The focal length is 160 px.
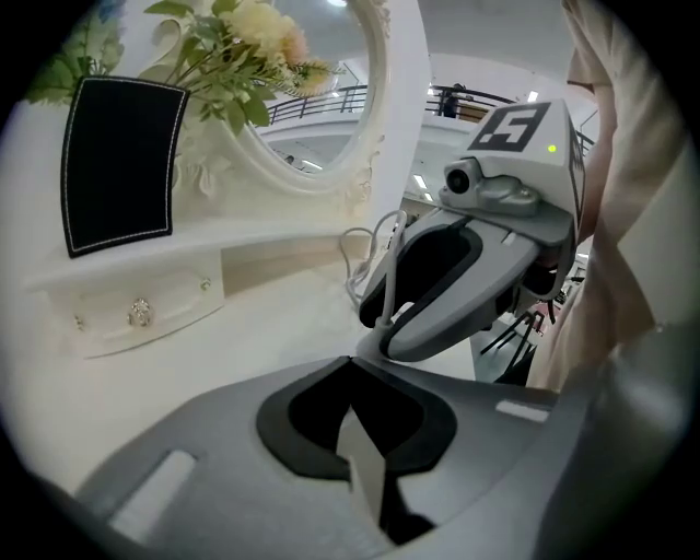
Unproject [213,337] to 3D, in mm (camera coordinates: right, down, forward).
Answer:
(-139, 61, 133)

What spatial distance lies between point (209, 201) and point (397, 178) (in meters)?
0.880

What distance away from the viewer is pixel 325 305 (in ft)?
0.766

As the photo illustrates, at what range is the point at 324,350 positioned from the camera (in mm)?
162

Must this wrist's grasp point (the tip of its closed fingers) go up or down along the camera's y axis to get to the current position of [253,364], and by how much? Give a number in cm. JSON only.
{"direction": "down", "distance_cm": 2.5}

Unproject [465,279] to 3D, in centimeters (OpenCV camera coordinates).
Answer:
(6.0, 0.1, 7.7)

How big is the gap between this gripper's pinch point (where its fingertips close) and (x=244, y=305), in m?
0.163

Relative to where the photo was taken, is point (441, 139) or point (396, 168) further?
point (441, 139)

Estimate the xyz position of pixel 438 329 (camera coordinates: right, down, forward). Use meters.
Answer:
(0.043, 0.026, 0.074)

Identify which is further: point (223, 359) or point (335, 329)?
point (335, 329)

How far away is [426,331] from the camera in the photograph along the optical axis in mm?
76

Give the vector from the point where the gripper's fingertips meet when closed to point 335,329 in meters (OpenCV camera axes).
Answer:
(-0.028, 0.011, 0.085)

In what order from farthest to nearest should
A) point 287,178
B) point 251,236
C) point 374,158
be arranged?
point 374,158
point 287,178
point 251,236

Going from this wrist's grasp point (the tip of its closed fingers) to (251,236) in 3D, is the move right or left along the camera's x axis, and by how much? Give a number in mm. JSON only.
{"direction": "left", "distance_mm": 113}

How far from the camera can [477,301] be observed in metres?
0.067

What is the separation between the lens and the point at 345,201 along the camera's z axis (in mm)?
475

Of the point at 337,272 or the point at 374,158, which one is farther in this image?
the point at 374,158

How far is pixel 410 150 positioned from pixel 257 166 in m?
1.005

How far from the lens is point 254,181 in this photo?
0.744 feet

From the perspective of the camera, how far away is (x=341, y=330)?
0.643ft

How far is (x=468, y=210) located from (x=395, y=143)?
0.769 m

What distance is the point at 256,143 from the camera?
0.628 ft

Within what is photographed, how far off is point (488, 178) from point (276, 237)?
0.696ft

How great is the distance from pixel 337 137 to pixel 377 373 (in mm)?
4071

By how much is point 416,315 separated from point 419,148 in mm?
4122

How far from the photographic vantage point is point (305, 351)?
0.155 metres

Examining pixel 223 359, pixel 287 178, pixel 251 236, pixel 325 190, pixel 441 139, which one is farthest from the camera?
pixel 441 139
